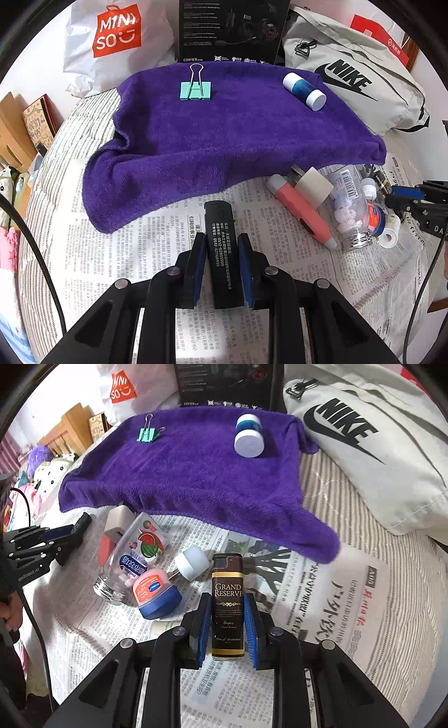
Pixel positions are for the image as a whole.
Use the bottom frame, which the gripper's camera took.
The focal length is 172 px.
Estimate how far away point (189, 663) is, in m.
0.062
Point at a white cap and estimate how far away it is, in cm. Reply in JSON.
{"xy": [192, 565], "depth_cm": 12.5}
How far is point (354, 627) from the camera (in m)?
0.114
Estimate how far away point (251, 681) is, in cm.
10.7
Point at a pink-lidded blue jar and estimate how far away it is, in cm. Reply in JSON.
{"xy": [155, 594], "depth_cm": 11.9}
